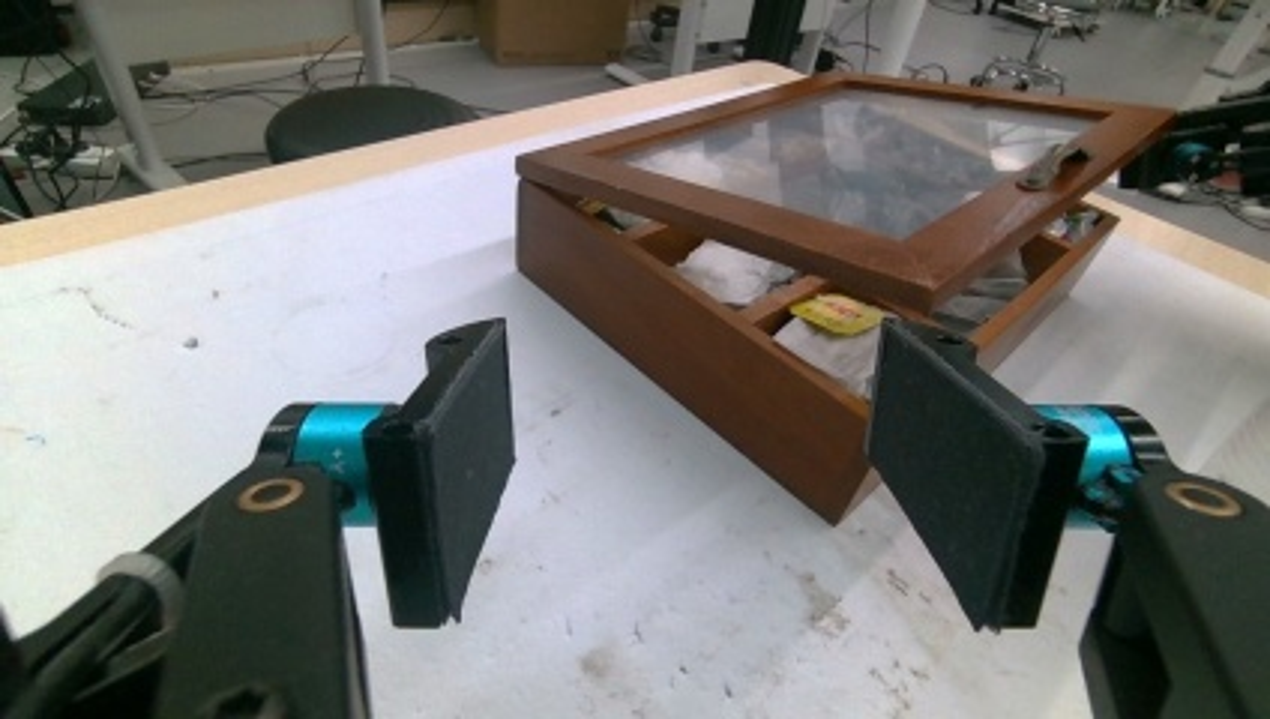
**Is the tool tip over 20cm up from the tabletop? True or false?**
False.

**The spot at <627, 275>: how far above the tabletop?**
4.2cm.

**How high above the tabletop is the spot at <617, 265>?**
4.4cm.

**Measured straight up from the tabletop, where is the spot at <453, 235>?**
0.0cm.

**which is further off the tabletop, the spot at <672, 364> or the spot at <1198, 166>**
The spot at <1198, 166>.

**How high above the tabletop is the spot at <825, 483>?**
1.7cm.

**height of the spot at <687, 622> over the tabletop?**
0.0cm.

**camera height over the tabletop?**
19.1cm.

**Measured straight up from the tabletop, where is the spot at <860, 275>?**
8.5cm.

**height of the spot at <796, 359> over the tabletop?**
5.3cm.

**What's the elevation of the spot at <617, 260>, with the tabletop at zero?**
4.6cm.

